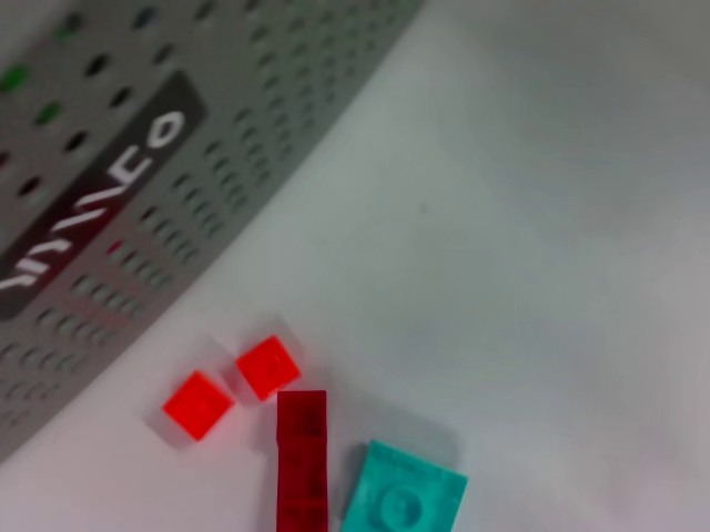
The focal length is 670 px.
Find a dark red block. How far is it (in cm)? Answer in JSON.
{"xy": [301, 461], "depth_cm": 20.8}
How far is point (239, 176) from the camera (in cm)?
17.6
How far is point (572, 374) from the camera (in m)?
0.224
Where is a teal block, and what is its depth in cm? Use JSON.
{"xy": [404, 503], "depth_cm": 20.6}
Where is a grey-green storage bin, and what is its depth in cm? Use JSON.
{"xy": [256, 121], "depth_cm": 16.1}
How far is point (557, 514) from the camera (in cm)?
21.6
